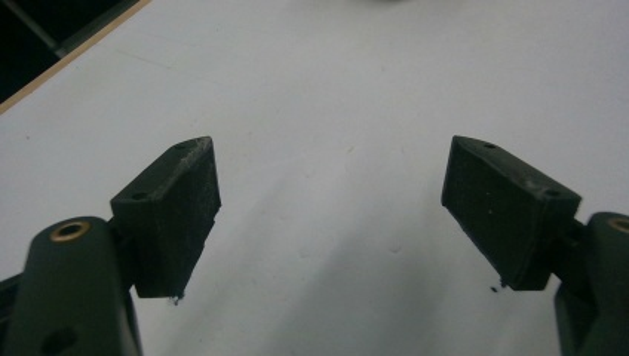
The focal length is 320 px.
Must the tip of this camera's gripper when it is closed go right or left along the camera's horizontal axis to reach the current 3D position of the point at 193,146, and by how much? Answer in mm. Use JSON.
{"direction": "left", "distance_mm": 42}

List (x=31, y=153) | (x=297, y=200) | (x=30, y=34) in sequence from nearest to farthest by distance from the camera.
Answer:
(x=297, y=200) < (x=31, y=153) < (x=30, y=34)

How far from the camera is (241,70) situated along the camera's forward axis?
22.8 cm

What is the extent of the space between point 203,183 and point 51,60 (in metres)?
1.612

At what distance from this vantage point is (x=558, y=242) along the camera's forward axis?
0.241 feet

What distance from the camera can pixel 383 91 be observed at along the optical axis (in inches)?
6.88

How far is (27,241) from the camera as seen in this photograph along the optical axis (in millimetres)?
187

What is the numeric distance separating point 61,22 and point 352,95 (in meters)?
1.607

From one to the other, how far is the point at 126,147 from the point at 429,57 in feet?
0.650

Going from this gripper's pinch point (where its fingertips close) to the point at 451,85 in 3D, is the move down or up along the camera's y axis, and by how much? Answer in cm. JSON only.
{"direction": "up", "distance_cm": 4.3}

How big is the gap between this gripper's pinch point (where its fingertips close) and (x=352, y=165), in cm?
4.6

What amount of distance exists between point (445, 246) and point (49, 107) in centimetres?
34.2

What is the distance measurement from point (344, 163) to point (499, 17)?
0.127 meters

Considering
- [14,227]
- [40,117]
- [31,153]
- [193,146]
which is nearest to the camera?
[193,146]

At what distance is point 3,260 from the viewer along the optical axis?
0.183m

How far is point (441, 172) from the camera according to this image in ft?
0.448

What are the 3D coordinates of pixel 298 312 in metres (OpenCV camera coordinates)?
(-0.006, 0.050, 0.120)

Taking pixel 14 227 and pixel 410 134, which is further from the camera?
pixel 14 227

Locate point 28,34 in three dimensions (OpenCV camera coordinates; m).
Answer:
(-1.065, -0.535, 1.193)

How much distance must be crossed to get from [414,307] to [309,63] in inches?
6.30

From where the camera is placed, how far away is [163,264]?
76 millimetres

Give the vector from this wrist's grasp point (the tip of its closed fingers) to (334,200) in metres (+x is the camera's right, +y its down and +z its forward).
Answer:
(0.004, 0.015, 0.036)

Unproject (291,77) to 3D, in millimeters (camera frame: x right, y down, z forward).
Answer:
(-15, -64, 206)

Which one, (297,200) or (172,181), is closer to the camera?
(172,181)

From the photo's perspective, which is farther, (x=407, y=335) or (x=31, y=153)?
(x=31, y=153)

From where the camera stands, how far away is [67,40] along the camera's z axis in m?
1.299

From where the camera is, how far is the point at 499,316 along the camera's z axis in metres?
0.101
